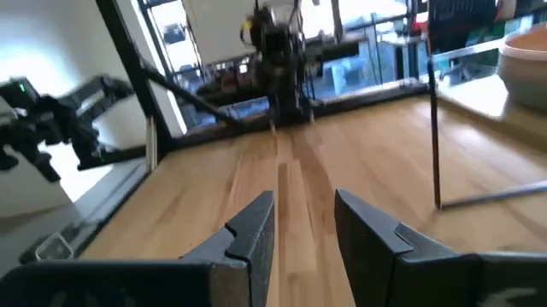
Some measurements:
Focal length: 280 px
How far apart are the surface at (257,175) and the surface at (156,115) in real space, point to point (meters)? Tell me briefly.
Answer:
About 0.381 m apart.
What depth does the camera see the surface at (373,254) at (meters)? Tell me briefly.
Answer:
That's 0.070 m.
Depth to the surface at (98,60), please. Measure in meters. Tell me briefly.
Answer:
Roughly 2.342 m from the viewpoint.
Which is farther out, the surface at (257,175) or the surface at (291,251)? Tell me briefly.
Answer:
Probably the surface at (257,175).
I'd like the distance from the camera to the surface at (401,253). Measure in meters. Tell me briefly.
Answer:
I'd say 0.059 m.
what depth is the surface at (405,50) at
Measure in meters. Tell me briefly.
Answer:
Approximately 2.568 m.
If I'm looking through this camera, how far away is the surface at (156,115) (meters)? Tell me briefly.
Answer:
The depth is 0.742 m.
